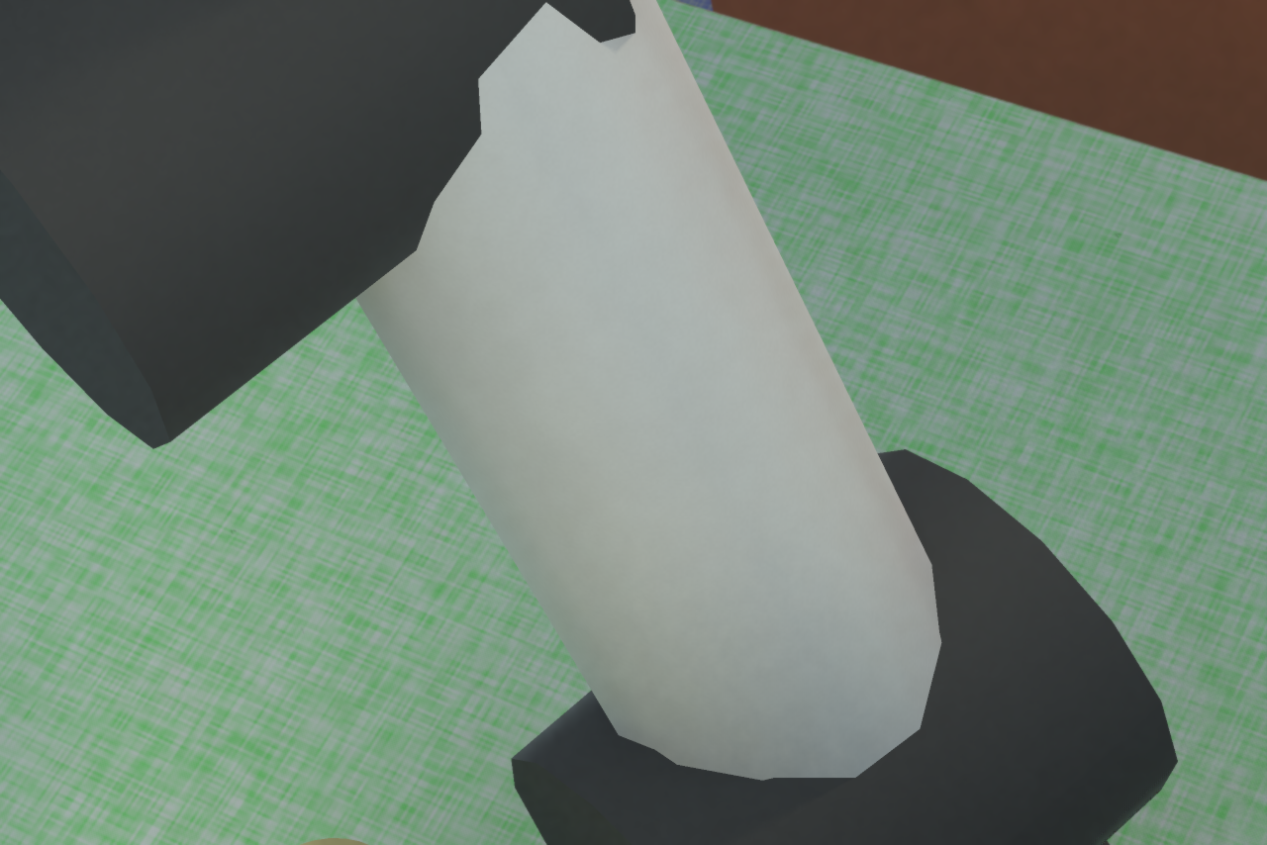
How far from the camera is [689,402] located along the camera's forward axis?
490mm

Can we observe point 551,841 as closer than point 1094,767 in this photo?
No

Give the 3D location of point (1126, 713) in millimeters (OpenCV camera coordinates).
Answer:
(95, 56, 557)

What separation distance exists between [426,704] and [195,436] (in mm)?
114

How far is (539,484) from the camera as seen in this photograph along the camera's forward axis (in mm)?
498

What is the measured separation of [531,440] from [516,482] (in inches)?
0.45

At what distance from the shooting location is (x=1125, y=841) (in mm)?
700

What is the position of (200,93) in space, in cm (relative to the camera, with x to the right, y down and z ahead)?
(-6.3, -4.8, 42.5)

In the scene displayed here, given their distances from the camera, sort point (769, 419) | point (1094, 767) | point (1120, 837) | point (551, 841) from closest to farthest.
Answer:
point (769, 419) → point (1094, 767) → point (551, 841) → point (1120, 837)

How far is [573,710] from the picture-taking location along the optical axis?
574 mm

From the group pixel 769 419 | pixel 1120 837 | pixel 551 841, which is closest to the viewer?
pixel 769 419

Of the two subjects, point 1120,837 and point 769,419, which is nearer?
point 769,419

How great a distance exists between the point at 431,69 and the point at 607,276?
51 millimetres

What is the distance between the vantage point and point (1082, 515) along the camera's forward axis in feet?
2.465

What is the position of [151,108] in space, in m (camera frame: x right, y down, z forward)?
(-0.070, -0.046, 0.422)

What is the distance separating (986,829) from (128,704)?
29.5 centimetres

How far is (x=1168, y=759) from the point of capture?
0.572 m

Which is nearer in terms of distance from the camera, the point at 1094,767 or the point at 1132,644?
the point at 1094,767

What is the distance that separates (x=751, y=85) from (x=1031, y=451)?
6.00 inches

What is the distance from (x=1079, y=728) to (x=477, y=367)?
14.7cm

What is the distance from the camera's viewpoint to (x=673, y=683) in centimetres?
52.4

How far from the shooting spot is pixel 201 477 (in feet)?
2.629

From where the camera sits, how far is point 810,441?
1.675 ft
